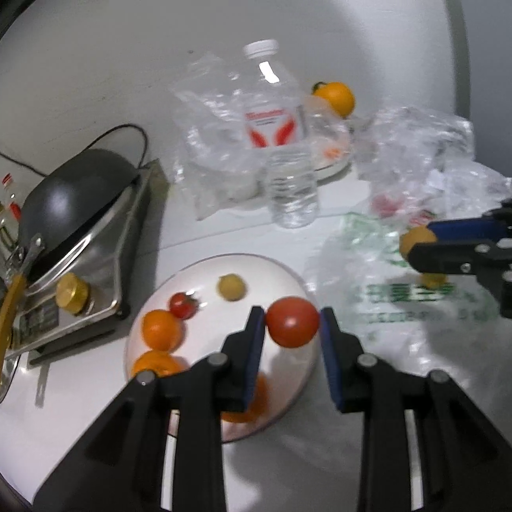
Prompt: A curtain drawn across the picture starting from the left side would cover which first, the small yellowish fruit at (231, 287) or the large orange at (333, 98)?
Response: The small yellowish fruit

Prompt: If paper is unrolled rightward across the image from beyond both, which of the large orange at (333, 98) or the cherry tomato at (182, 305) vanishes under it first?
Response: The cherry tomato

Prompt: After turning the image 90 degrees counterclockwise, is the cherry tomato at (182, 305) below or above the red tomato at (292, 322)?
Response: Below

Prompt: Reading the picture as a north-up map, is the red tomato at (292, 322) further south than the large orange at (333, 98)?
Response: Yes

